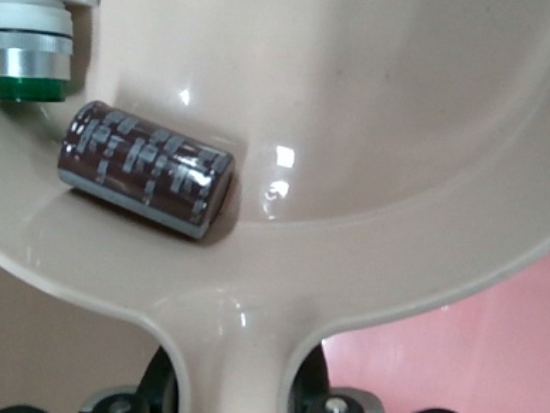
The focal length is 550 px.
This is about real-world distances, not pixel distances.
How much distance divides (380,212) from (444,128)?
0.036 meters

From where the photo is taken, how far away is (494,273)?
0.445 feet

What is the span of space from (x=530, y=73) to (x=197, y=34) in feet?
0.376

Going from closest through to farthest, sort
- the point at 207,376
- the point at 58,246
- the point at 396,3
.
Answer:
the point at 207,376
the point at 58,246
the point at 396,3

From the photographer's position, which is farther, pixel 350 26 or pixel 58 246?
pixel 350 26

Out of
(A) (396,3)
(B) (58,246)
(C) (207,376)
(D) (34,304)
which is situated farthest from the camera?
(D) (34,304)

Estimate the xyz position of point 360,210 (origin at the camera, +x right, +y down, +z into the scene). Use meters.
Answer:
(0.030, 0.001, 0.192)

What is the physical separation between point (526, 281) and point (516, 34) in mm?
238

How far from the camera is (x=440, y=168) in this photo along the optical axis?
186 mm

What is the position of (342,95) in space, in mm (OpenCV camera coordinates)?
(24, -39, 191)

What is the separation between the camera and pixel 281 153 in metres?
0.196

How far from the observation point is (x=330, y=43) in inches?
7.43

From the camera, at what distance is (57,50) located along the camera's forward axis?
18.6cm

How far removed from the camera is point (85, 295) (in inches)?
5.59

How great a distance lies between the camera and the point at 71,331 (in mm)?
438

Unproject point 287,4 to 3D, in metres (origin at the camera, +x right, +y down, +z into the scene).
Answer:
(0.004, -0.071, 0.189)

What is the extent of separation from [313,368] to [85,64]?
5.35 inches

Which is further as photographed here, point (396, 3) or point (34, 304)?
point (34, 304)

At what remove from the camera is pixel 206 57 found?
0.195 meters

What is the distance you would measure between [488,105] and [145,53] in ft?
0.399

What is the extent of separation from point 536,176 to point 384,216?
0.162ft

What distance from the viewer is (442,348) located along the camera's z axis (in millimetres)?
385

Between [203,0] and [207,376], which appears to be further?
[203,0]
